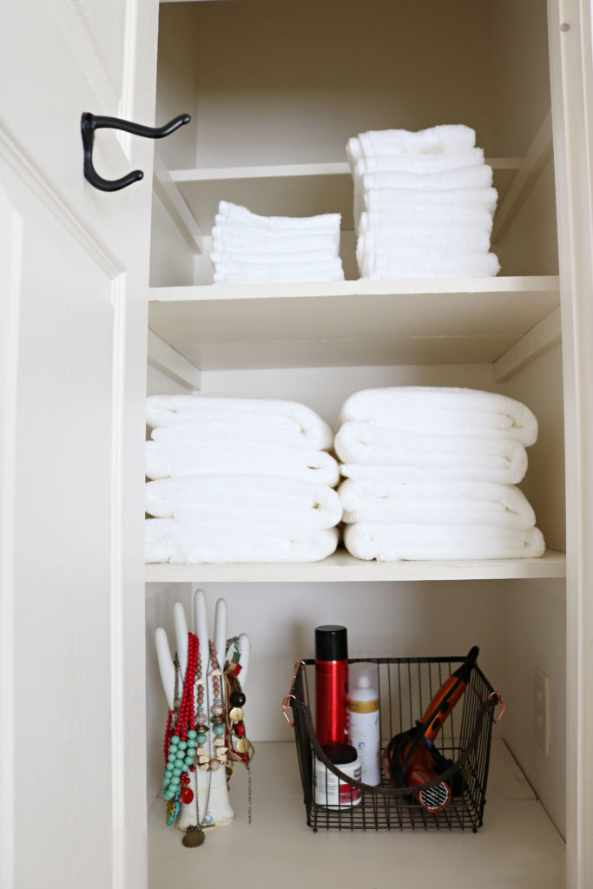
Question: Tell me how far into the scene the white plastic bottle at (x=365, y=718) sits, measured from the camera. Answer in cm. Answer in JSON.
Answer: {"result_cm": 124.6}

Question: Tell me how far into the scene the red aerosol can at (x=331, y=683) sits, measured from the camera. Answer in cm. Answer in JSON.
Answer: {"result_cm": 124.4}

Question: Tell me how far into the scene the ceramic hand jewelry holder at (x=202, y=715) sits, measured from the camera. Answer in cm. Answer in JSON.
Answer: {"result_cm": 118.2}

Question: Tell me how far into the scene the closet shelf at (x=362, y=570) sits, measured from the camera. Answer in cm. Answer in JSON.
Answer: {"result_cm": 108.9}

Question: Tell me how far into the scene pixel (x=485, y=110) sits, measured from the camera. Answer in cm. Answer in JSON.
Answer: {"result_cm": 154.6}

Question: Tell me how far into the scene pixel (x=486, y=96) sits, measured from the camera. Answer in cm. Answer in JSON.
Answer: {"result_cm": 155.0}

